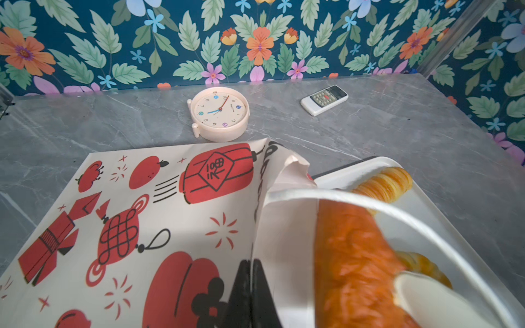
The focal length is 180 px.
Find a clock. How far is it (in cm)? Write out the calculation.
Location: (219, 108)
Opposite edges: (192, 119), (248, 108)
Size in pixels = √((248 - 192)² + (119 - 108)²) = 57 px
True size ≈ 12.1 cm
Depth = focal length · true size / size in pixels = 180 · 12.1 / 57 = 38.2 cm
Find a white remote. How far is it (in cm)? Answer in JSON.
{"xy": [318, 103], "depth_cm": 45.6}
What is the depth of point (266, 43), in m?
0.461
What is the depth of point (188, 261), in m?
0.126
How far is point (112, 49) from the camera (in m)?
0.397
